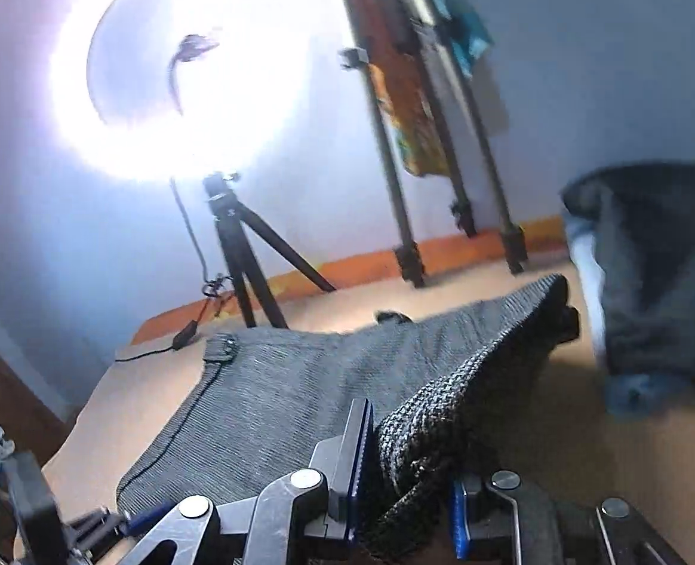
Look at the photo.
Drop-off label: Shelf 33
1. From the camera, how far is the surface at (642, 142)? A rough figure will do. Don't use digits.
three hundred twelve millimetres
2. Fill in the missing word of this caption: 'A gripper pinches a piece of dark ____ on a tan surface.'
Fabric
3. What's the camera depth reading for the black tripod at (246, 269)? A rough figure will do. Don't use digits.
three hundred eighty-four millimetres
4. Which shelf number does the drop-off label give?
Shelf 33
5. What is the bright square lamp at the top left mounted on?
The lamp is round rather than square, and it's mounted on a black tripod.
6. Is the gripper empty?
No, it's holding cloth.
